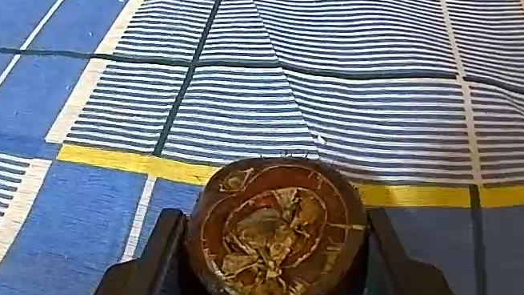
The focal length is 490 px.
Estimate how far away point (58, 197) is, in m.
0.133
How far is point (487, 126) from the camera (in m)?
0.146
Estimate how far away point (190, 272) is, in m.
0.108
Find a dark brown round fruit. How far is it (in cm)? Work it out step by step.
Pixel: (275, 234)
Opposite edges: (186, 249), (363, 249)
Size in pixels = 363 - 186 = 177 px
Real size ≈ 3.8 cm
Depth = focal length · real size / size in pixels = 490 · 3.8 / 177 = 10.5 cm
